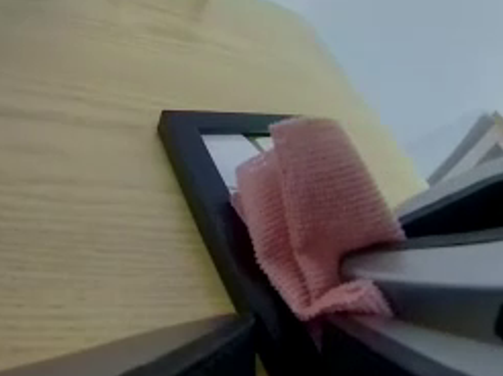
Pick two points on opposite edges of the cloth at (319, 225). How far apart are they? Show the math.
True size ≈ 5.2 cm
Endpoints: (258, 261), (379, 191)
Apparent size = sqrt((379 - 258)^2 + (261 - 191)^2) = 140 px
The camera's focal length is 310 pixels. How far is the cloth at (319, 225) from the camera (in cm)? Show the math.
Depth = focal length * true size / apparent size = 310 * 5.2 / 140 = 11.5 cm
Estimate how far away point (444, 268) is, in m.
0.082
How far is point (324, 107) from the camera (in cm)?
28.9
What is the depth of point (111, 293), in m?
0.095
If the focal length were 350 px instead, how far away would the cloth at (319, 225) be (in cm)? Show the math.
Depth = focal length * true size / apparent size = 350 * 5.2 / 140 = 13.0 cm
